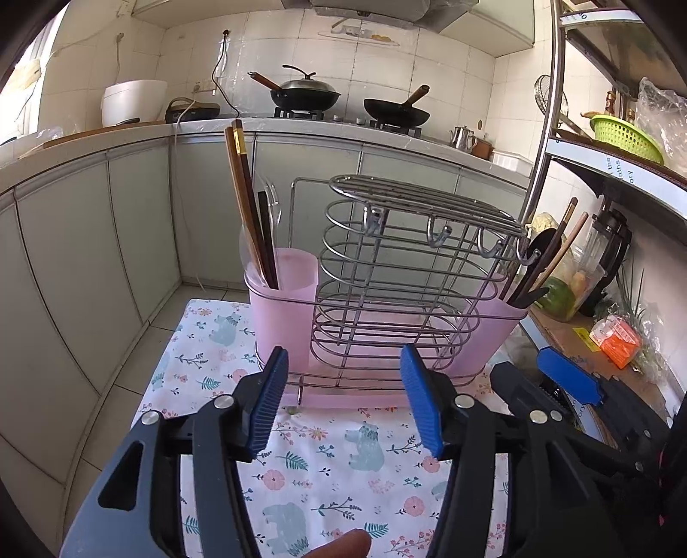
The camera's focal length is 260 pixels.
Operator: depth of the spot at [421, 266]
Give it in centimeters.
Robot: The depth is 113.1 cm.
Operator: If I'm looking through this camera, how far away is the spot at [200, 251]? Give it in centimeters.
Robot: About 105.7 cm from the camera.
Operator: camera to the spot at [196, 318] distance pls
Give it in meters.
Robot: Estimated at 0.347 m.
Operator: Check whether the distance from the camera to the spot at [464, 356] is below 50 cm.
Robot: yes
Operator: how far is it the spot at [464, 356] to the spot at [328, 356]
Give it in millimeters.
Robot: About 154 mm, straight-line.
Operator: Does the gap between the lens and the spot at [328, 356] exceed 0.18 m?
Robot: yes
